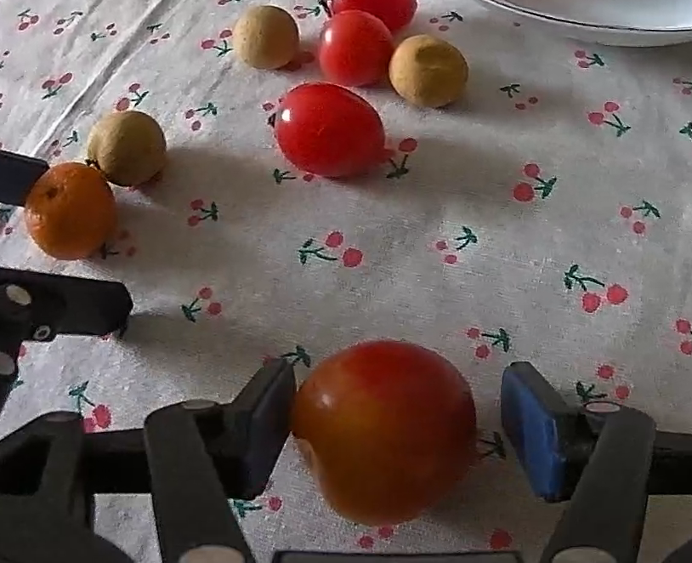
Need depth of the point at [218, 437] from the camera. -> About 9.7 centimeters.
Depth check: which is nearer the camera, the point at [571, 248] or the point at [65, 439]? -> I'd say the point at [65, 439].
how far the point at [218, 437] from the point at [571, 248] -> Straight line: 12.2 centimeters.
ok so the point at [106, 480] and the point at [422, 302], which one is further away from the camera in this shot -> It would be the point at [422, 302].
